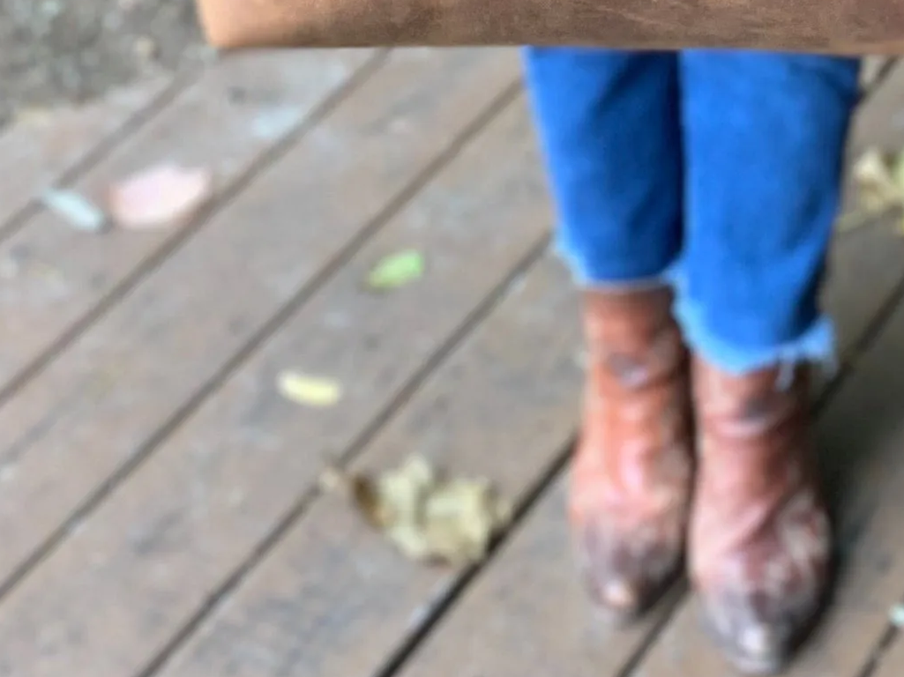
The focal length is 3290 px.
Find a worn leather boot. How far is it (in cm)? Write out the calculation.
Position in the image: (632, 448)
Edges: (624, 617), (638, 285)
Apparent span = sqrt((638 - 624)**2 + (617 - 285)**2) = 332 px
Real span ~ 24.5 cm
Depth = focal length * real span / apparent span = 3290 * 24.5 / 332 = 242.8 cm
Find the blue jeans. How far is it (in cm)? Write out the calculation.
Position in the image: (701, 184)
Edges: (537, 45), (832, 331)
Apparent span = sqrt((832 - 537)**2 + (331 - 45)**2) = 411 px
Real span ~ 28.8 cm
Depth = focal length * real span / apparent span = 3290 * 28.8 / 411 = 230.5 cm
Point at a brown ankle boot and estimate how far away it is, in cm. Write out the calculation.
Position in the image: (758, 514)
Edges: (750, 375), (766, 674)
Apparent span = sqrt((766 - 750)**2 + (674 - 375)**2) = 299 px
Real span ~ 21.7 cm
Depth = focal length * real span / apparent span = 3290 * 21.7 / 299 = 238.8 cm
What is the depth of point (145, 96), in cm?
289.8
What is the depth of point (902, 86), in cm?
284.8
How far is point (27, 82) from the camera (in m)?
2.94
